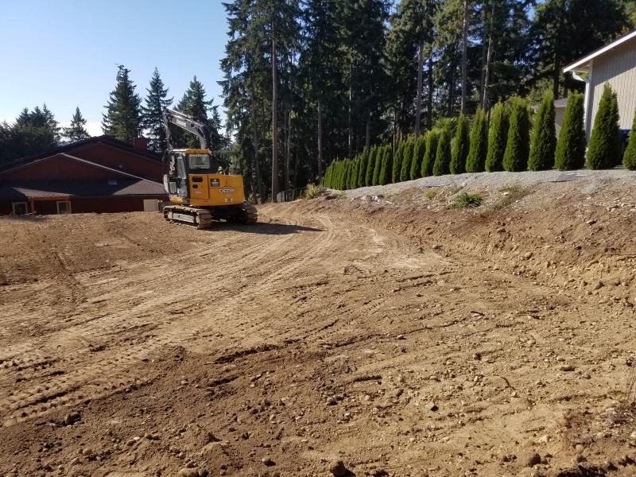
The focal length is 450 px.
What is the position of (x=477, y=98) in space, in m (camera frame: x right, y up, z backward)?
(14.50, 12.77, -41.25)

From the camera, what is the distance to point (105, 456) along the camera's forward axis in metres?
3.45

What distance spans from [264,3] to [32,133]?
37.9m

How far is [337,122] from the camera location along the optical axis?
133 ft

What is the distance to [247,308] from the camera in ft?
22.6

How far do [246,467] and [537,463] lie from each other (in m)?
2.02

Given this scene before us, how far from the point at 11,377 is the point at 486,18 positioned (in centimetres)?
3551

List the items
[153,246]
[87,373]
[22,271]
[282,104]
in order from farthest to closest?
[282,104], [153,246], [22,271], [87,373]

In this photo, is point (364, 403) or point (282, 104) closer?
point (364, 403)

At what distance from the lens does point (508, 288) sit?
291 inches

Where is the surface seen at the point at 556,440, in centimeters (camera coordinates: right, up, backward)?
(175, -148, -332)

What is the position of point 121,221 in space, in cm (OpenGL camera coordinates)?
(-730, 63, -1683)

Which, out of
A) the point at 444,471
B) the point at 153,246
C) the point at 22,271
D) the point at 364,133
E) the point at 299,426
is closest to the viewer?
the point at 444,471

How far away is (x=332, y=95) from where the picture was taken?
36.2 metres

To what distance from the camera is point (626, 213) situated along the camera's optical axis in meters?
8.40

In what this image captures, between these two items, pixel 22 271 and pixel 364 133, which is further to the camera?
pixel 364 133

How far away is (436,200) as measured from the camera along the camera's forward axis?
14562 mm

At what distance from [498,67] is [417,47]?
21.8 ft

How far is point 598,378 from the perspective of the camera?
4254 millimetres

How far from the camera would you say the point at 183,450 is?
137 inches

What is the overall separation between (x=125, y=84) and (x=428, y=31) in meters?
45.2

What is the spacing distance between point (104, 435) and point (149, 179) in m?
35.2

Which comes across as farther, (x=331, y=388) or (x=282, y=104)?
(x=282, y=104)
